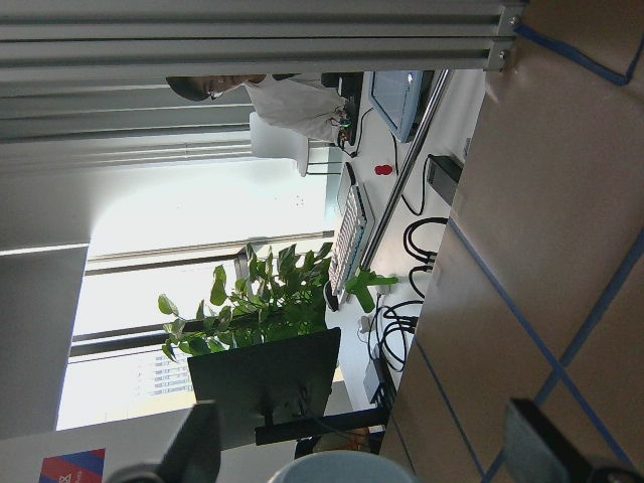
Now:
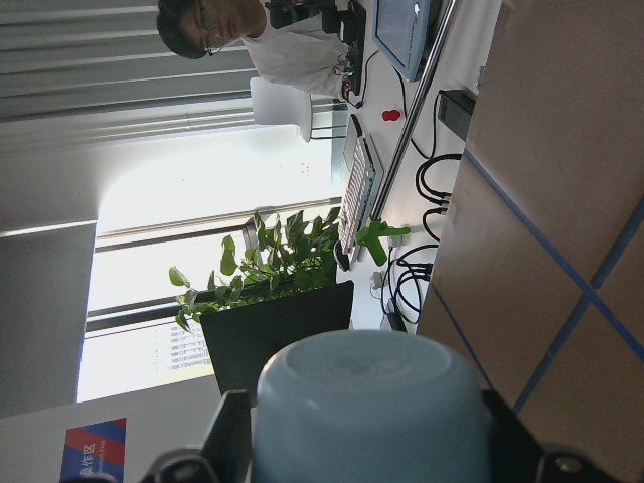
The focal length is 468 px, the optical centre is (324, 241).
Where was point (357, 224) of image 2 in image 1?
[347, 268]
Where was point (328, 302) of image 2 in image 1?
[315, 349]
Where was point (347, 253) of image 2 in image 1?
[337, 294]
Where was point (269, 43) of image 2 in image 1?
[269, 89]
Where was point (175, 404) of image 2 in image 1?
[156, 436]
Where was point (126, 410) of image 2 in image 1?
[105, 440]
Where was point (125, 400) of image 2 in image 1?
[105, 430]
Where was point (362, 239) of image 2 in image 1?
[351, 288]
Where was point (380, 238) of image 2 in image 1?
[369, 287]
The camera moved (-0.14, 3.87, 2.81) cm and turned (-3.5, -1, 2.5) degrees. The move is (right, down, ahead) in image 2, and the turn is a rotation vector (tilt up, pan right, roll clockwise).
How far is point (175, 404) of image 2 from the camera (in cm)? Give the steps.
Match in image 1: (156, 436)
Lens distortion: small
Without the rotation = (156, 436) rotated by (3.5, 1, -2.5) degrees = (177, 409)
Shift in y = 409 − 404 = 5 px, too small to triangulate
Estimated depth ≈ 251.0 cm
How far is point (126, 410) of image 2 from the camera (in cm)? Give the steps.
Match in image 1: (105, 440)
Lens distortion: small
Without the rotation = (105, 440) rotated by (3.5, 1, -2.5) degrees = (128, 414)
Shift in y = 414 − 410 = 4 px, too small to triangulate
Estimated depth ≈ 248.0 cm
